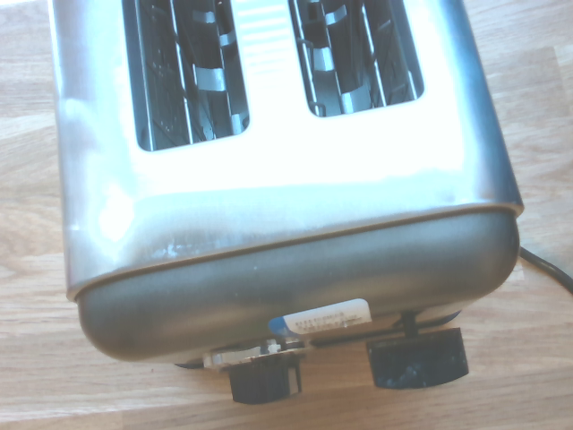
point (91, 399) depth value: 32.8cm
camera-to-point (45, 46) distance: 39.6cm
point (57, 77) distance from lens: 19.5cm
